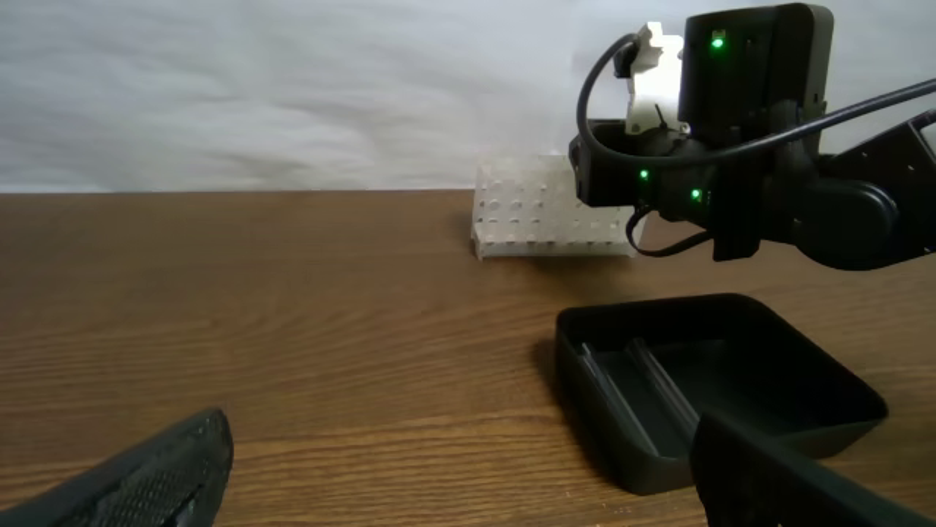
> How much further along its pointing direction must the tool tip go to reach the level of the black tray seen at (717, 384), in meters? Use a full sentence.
Along the tool axis, the black tray seen at (717, 384) sits beyond the tool tip by 0.223 m.
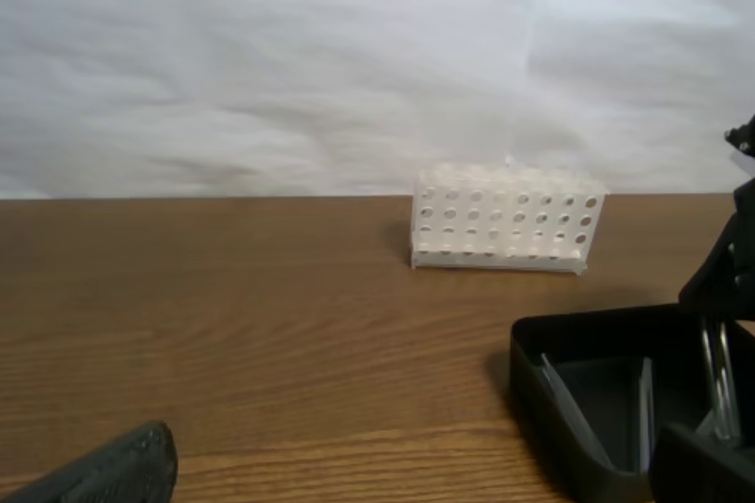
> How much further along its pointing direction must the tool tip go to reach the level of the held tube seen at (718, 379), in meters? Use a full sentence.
Along the tool axis, the held tube seen at (718, 379) sits beyond the tool tip by 0.203 m.
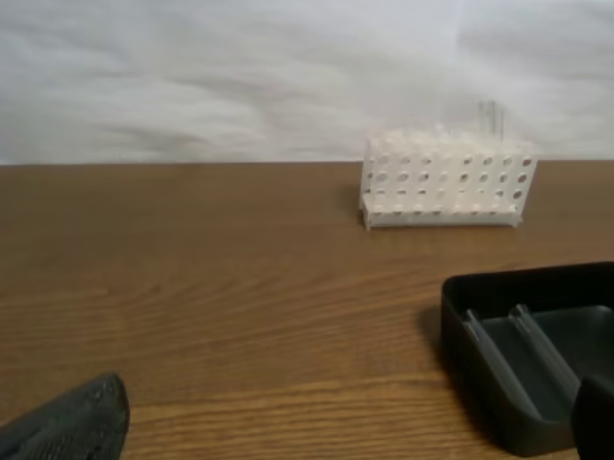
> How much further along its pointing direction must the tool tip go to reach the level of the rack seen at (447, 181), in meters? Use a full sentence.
Along the tool axis, the rack seen at (447, 181) sits beyond the tool tip by 0.393 m.
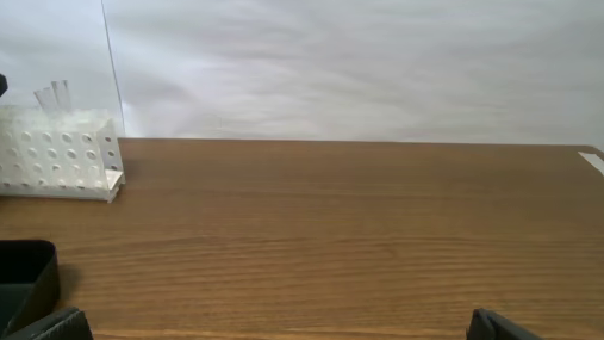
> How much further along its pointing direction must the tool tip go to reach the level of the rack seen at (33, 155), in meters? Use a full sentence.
Along the tool axis, the rack seen at (33, 155) sits beyond the tool tip by 0.335 m.
